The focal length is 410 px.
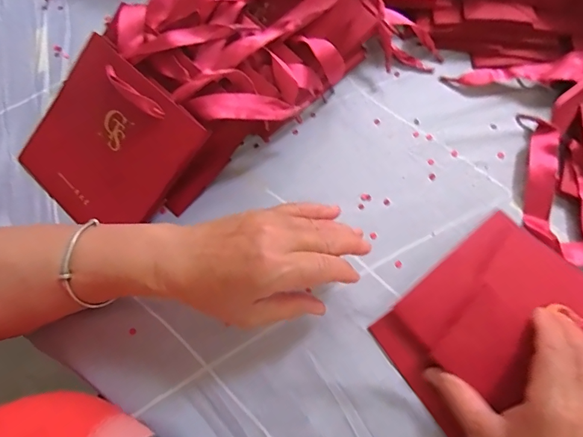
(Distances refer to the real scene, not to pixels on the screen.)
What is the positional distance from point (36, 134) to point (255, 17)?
0.23 meters

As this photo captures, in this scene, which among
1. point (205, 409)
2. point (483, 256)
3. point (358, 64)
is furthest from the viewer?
point (358, 64)

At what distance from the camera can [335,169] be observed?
391 mm

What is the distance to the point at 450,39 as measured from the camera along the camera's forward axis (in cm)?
44.1

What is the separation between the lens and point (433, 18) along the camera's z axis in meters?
0.43

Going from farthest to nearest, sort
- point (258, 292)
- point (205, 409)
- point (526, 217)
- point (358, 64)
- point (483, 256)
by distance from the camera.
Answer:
point (358, 64), point (526, 217), point (483, 256), point (205, 409), point (258, 292)

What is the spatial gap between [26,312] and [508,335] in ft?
1.14

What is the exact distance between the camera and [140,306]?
12.91 inches

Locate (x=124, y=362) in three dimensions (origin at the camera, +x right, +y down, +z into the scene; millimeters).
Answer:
(-132, 114, 319)

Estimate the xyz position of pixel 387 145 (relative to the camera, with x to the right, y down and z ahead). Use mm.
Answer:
(91, -70, 406)

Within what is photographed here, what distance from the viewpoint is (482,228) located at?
0.37 meters

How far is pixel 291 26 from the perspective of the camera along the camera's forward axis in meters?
0.35

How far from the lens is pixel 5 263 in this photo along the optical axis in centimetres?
27.1

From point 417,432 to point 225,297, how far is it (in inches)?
7.05

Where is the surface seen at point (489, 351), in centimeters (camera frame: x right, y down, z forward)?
(14.1, 9.5, 30.8)

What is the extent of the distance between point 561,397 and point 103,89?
0.39m

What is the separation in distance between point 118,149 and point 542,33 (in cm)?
42.8

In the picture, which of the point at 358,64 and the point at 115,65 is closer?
the point at 115,65

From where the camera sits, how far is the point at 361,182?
0.39 metres

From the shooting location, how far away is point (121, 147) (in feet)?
1.11

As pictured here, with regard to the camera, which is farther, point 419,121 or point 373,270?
point 419,121

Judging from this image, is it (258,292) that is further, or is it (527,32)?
(527,32)

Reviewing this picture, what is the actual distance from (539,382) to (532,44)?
342 millimetres
